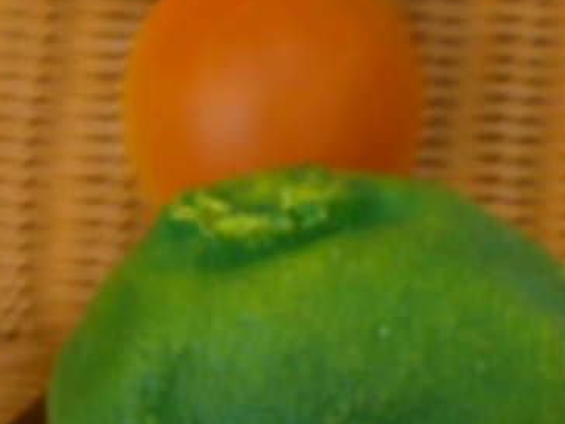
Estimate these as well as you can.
Question: what is distance of the surface at 109,33 to the camera
Use centimetres. Round it. Reply in plain English.
Answer: The estimated depth of the surface at 109,33 from the camera is 24 centimeters.

Question: Along the viewing direction, how far away is the surface at 107,41? Use centimetres. Round it. Reply in plain English.
Answer: The depth of the surface at 107,41 is 24 centimeters.

Question: By how much does the camera's distance to the surface at 36,333 exceed its distance to the surface at 152,174? Use centimetres. Round it. Reply in plain English.
Answer: Along the optical axis, the surface at 36,333 is offset behind the surface at 152,174 by 4 centimeters.

Question: how far between the surface at 530,30 and the surface at 36,333
Use centimetres. Round it. Reply in plain English.
Answer: The Euclidean distance from the surface at 530,30 to the surface at 36,333 measures 15 centimeters.

Question: How far do you reckon the surface at 103,168 is from the surface at 8,243? Use centimetres. Round it. Reply in plain English.
Answer: The straight-line distance between the surface at 103,168 and the surface at 8,243 is 3 centimeters.

Question: the depth at the surface at 103,168? Use centimetres. Round it. Reply in plain English.
Answer: The z-distance from the camera to the surface at 103,168 is 24 centimeters.

